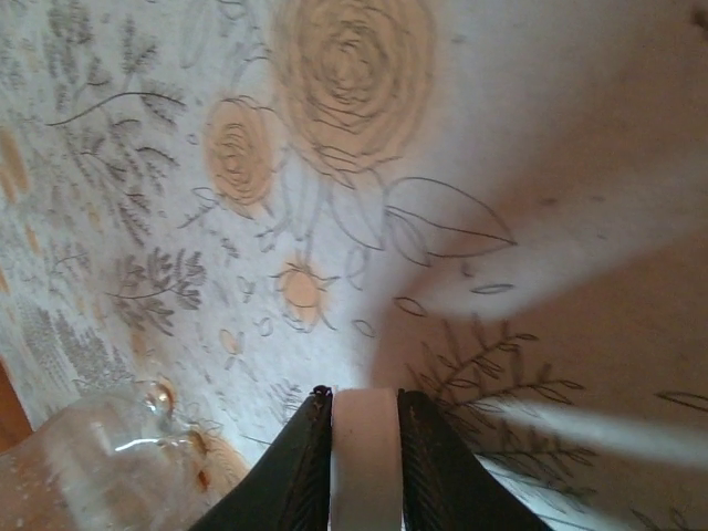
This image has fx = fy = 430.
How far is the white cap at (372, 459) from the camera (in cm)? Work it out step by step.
True span: about 1.3 cm
Edges: (331, 459), (401, 459)
Span in pixels = 401 - 331 = 70 px
Depth = focal length * true span / span in pixels = 430 * 1.3 / 70 = 8.0 cm
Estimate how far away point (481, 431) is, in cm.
8.6
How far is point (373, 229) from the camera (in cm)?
8.8
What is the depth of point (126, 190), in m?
0.159
